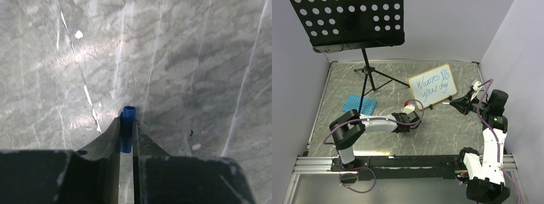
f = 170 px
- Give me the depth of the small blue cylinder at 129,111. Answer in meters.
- roughly 0.142 meters
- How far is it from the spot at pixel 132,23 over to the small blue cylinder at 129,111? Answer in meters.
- roughly 0.071 meters
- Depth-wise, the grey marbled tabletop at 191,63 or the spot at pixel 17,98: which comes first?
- the grey marbled tabletop at 191,63
